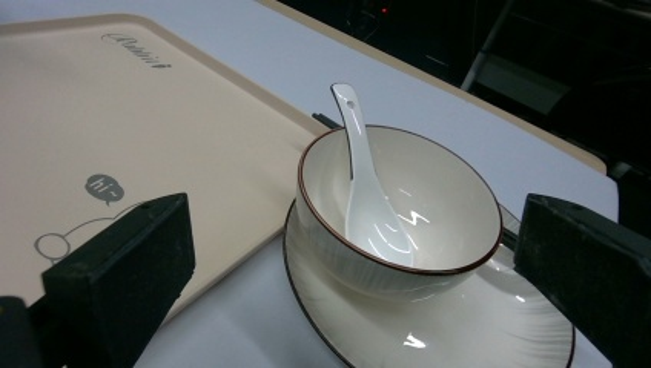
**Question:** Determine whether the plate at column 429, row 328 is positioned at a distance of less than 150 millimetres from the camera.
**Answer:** no

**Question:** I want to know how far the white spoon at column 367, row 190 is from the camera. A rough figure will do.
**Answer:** 215 millimetres

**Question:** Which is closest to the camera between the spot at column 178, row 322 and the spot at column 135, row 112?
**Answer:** the spot at column 178, row 322

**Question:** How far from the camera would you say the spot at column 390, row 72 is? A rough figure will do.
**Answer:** 486 millimetres

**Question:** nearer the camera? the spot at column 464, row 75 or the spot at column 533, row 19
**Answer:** the spot at column 533, row 19

